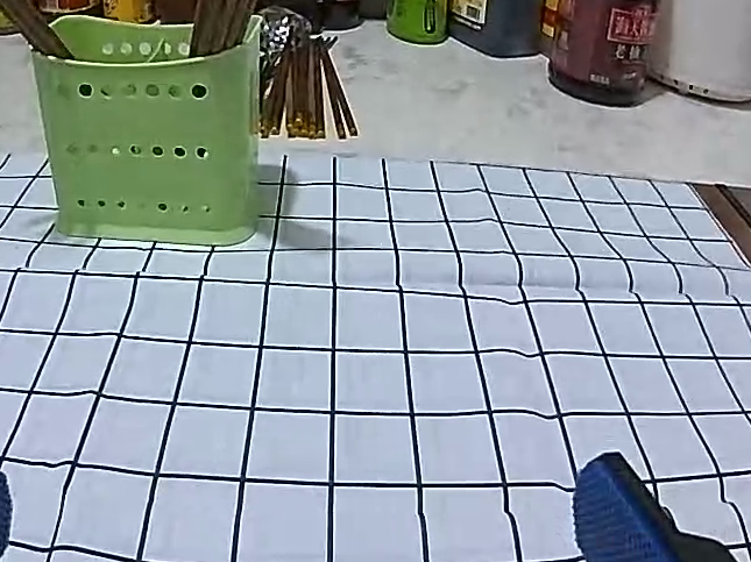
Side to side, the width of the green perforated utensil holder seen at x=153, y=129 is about 5.4 in.
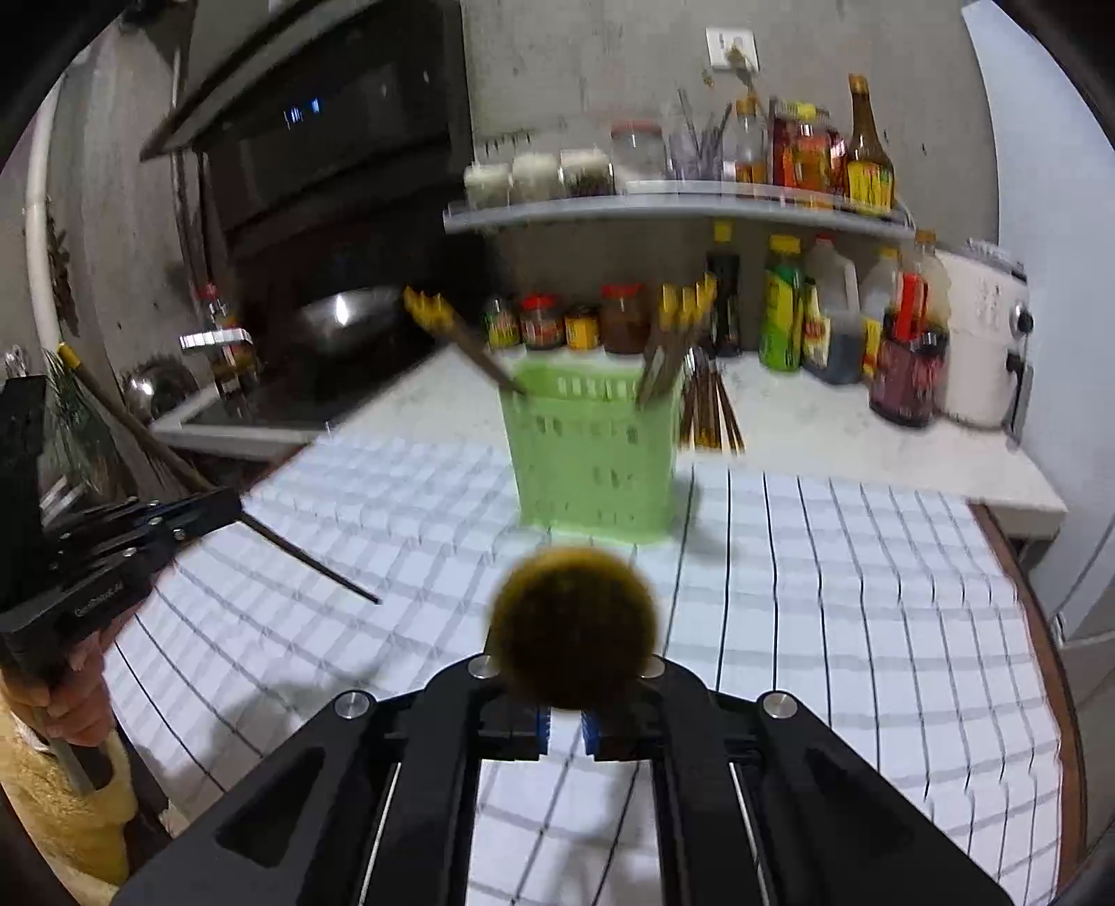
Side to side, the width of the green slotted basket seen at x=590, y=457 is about 5.3 in.
